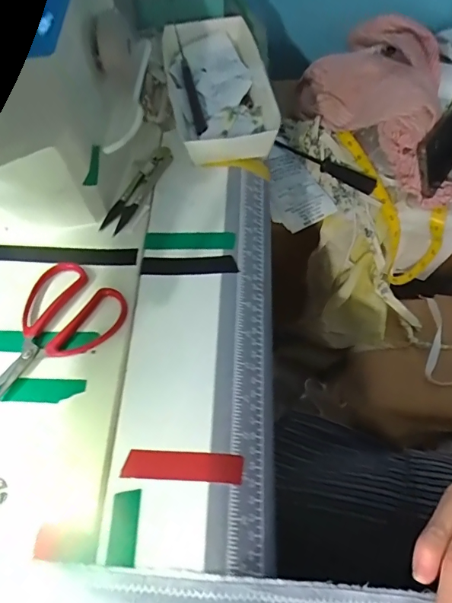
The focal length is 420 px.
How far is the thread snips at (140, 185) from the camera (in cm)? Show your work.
Edge pixels: (164, 146), (100, 230)
Actual size ≈ 9.6 cm
Size in the image = √((164 − 100)² + (230 − 146)²) = 106 px
Depth = focal length × actual size ÷ size in the image = 420 × 9.6 ÷ 106 = 38.0 cm
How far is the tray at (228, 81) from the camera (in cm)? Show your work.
Edge pixels: (210, 19), (232, 161)
Actual size ≈ 14.3 cm
Size in the image = √((232 − 210)² + (161 − 19)²) = 144 px
Depth = focal length × actual size ÷ size in the image = 420 × 14.3 ÷ 144 = 41.7 cm
